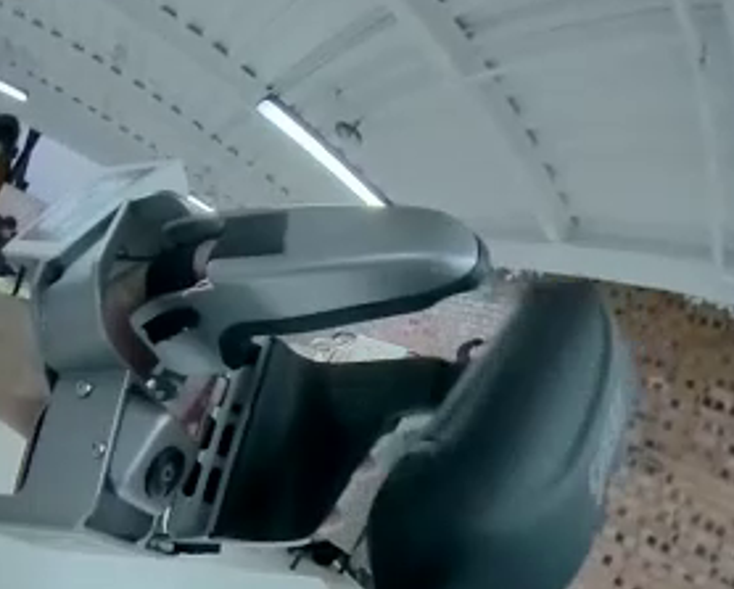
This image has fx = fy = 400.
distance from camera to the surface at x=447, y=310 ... 308.8 cm.
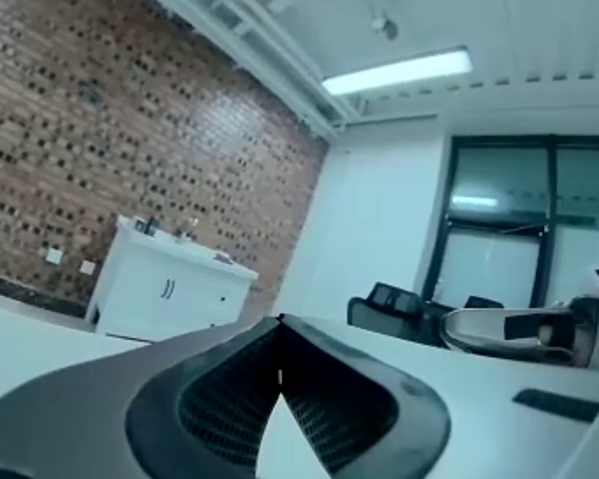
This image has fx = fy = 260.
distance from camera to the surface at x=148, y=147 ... 169.8 cm.
